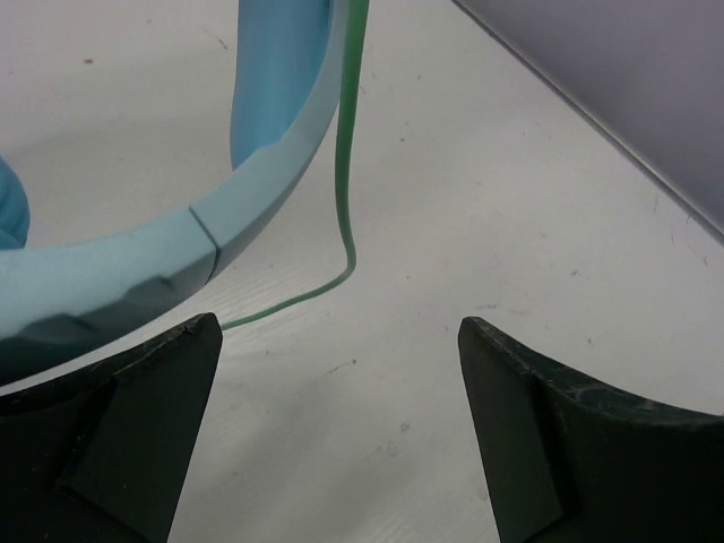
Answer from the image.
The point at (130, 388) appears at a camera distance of 9.4 cm.
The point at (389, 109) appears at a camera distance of 39.3 cm.
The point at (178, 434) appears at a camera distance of 11.8 cm.
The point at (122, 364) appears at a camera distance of 9.9 cm.
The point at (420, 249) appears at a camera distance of 32.2 cm.
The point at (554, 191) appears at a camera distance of 37.5 cm.
